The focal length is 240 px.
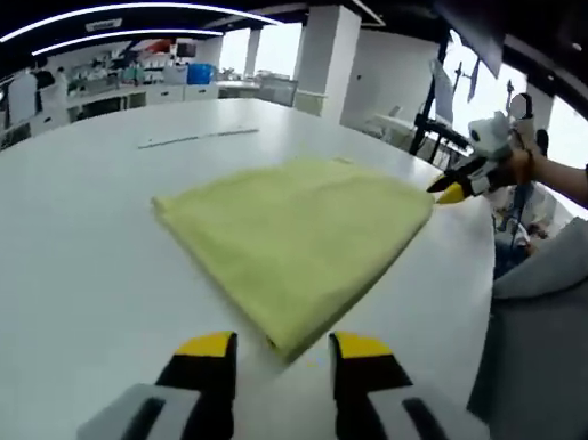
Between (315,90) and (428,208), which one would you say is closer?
(428,208)

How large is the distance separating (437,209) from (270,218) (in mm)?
317

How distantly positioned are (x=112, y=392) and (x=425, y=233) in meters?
0.366

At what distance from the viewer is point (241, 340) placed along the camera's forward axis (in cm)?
13.6

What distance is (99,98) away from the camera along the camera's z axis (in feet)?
5.008

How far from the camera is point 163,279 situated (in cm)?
16.0

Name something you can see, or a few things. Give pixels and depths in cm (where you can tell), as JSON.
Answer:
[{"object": "yellow garment", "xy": [292, 239], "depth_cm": 23.0}, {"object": "round white table", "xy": [41, 262]}]

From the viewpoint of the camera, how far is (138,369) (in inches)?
3.88

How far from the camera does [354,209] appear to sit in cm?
31.0

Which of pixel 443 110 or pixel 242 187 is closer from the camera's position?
pixel 242 187

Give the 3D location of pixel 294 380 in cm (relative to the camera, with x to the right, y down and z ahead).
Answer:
(0.1, 9.4, 11.9)

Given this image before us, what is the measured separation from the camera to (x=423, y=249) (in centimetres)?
26.4

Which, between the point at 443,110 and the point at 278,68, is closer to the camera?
the point at 443,110

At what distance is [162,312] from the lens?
0.449 feet

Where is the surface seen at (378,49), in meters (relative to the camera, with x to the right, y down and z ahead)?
(1.868, -3.708, 4.023)

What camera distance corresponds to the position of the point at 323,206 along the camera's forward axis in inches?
11.66

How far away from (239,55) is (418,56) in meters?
4.737

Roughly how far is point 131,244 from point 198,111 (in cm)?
70.3
